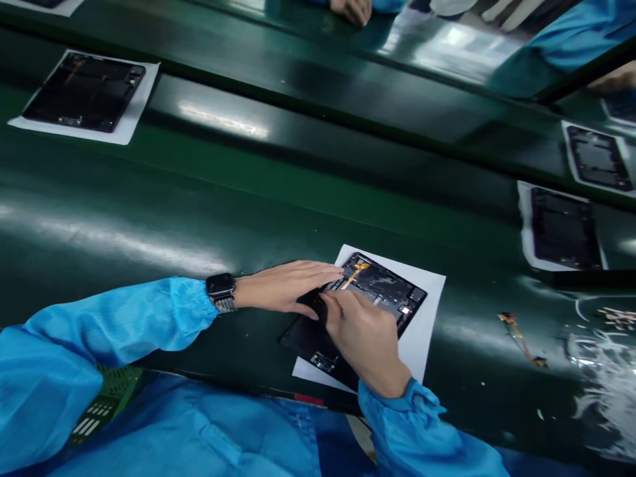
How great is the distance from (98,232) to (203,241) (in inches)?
6.49

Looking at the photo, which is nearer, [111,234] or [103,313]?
[103,313]

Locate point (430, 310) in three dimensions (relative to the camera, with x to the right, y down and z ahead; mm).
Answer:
(180, 165, 422)

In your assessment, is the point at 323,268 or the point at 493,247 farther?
the point at 493,247

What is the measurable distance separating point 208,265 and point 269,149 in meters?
0.319

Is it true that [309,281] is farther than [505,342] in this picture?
No

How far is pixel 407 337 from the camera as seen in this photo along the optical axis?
0.386m

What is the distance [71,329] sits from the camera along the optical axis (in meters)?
0.142

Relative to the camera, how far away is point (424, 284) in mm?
433

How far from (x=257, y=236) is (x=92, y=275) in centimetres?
26.8

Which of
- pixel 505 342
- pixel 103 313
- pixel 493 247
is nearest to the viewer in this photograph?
pixel 103 313

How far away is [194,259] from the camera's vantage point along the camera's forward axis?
280 millimetres

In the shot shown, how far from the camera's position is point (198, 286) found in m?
0.239

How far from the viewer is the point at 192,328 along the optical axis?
21.0 centimetres

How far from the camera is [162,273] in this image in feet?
0.846

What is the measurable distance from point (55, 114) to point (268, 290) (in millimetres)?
541

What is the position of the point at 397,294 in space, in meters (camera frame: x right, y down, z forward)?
(0.126, 0.127, 0.407)

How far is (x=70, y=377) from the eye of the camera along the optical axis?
0.127 m

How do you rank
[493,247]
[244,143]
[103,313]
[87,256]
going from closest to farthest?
1. [103,313]
2. [87,256]
3. [244,143]
4. [493,247]

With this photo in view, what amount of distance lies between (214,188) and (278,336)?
0.338 m

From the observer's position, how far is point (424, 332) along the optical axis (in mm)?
403

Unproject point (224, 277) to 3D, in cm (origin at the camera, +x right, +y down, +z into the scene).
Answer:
(-12.6, 7.2, 25.7)

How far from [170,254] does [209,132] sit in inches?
12.76
